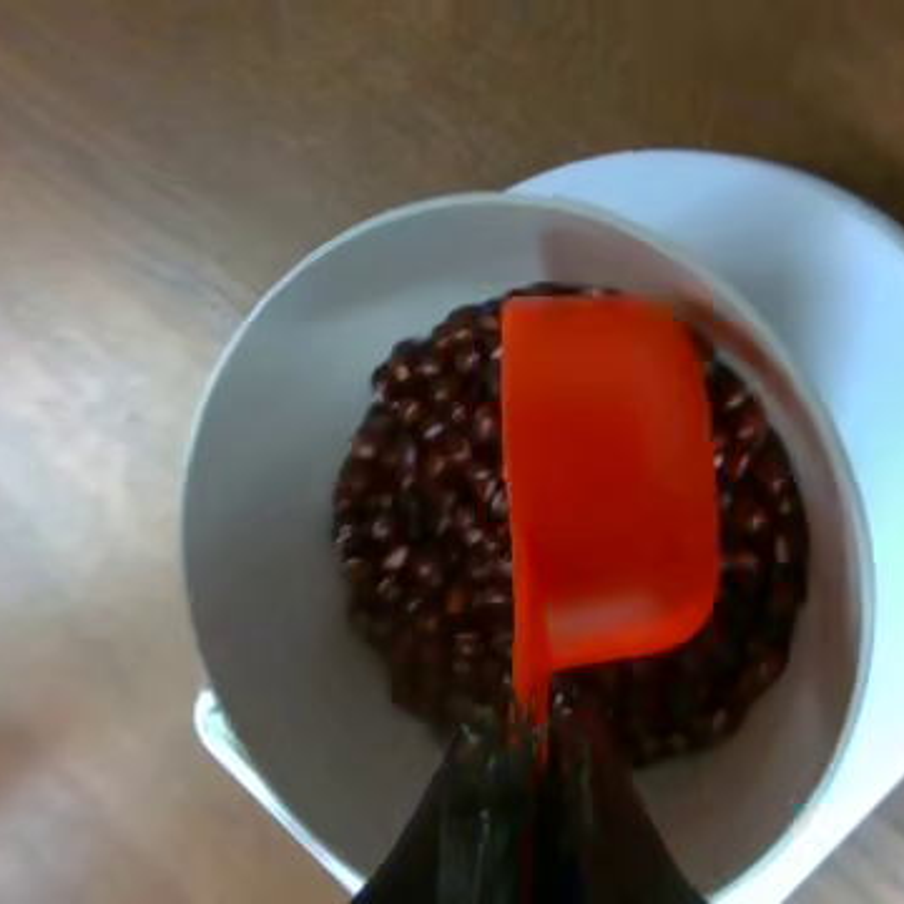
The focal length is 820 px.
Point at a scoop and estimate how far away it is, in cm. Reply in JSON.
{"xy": [606, 400], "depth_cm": 12.2}
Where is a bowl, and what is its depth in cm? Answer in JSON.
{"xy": [342, 754], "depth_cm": 15.7}
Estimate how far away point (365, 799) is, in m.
0.152
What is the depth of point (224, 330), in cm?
24.8
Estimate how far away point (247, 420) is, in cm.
15.1
